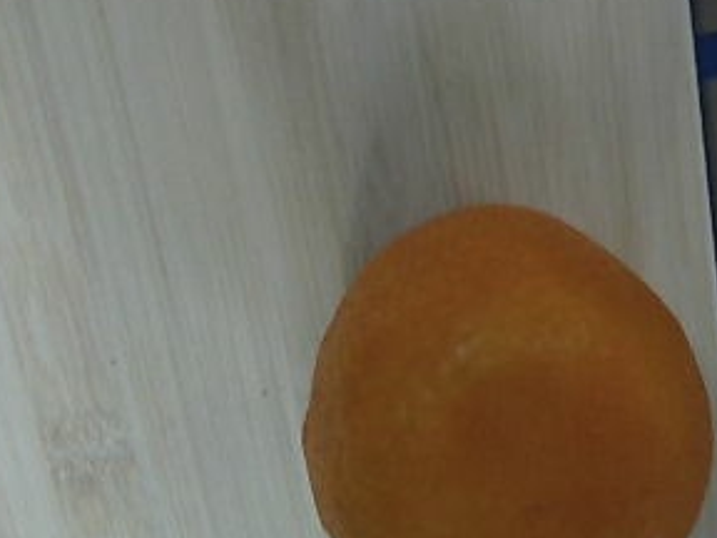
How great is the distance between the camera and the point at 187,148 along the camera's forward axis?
0.24 m

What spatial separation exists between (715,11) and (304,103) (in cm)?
8.6

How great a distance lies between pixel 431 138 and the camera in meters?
0.23

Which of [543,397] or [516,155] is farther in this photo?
[516,155]

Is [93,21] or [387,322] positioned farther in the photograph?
[93,21]

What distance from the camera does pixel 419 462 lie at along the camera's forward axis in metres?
0.18

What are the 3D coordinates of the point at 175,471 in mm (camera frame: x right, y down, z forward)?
(-40, 45, 265)

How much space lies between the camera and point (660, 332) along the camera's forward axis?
7.62 inches

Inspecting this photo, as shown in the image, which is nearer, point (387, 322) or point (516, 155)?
point (387, 322)

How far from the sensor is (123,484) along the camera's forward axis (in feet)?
0.88

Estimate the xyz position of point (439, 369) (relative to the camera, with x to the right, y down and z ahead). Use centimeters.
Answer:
(1.3, 1.6, 18.4)

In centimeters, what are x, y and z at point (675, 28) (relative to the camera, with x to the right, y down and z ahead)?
(6.3, -4.8, 22.4)

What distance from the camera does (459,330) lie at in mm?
186

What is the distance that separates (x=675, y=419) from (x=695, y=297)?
6.2cm

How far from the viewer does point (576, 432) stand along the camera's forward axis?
18.1 centimetres

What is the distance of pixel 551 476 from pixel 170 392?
0.344 feet

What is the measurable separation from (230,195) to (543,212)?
65 mm

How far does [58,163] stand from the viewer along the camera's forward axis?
0.24 meters

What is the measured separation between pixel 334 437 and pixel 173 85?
0.274 feet

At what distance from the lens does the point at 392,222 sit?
0.24 metres

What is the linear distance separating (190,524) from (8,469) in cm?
4.2
